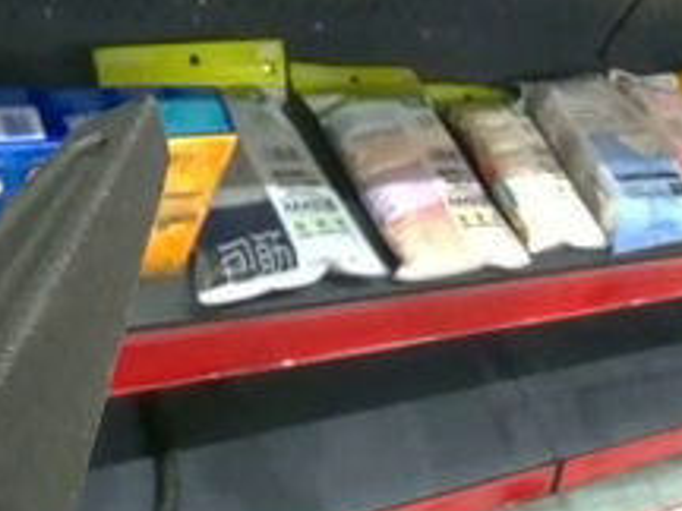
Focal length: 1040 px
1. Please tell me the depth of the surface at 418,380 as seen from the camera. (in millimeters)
1302 mm
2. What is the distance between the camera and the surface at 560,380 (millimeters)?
1397 mm
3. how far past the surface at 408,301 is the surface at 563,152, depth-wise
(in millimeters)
134 mm
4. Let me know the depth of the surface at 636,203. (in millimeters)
935 mm
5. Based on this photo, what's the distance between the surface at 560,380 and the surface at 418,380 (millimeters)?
223 mm
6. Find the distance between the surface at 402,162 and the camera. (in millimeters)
873 mm
